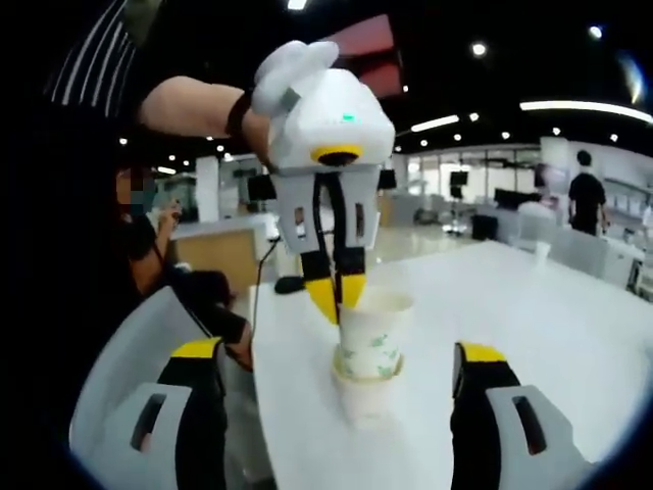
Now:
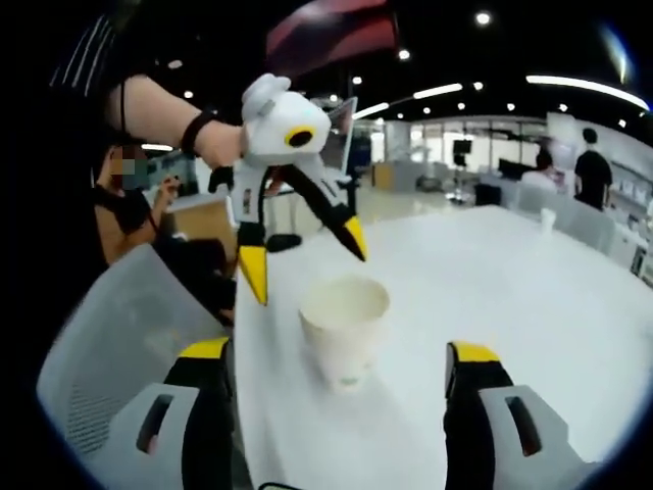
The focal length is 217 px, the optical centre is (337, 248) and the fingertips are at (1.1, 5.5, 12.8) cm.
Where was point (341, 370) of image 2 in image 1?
[362, 407]
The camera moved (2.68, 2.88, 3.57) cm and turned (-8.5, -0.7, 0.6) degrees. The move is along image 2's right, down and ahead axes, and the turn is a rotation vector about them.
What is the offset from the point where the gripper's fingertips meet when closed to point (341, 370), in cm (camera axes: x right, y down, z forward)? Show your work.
Match in image 1: (362, 407)
Lens distortion: too large to triangulate
Estimated depth ≈ 15.9 cm
Right of the camera ≈ 0.3 cm
Down from the camera ≈ 10.0 cm
Offset = (right, down, depth) − fingertips = (0.3, 10.0, 15.9) − (1.1, 5.5, 12.8) = (-0.8, 4.5, 3.1) cm
Would closing now pinch that exact spot? no
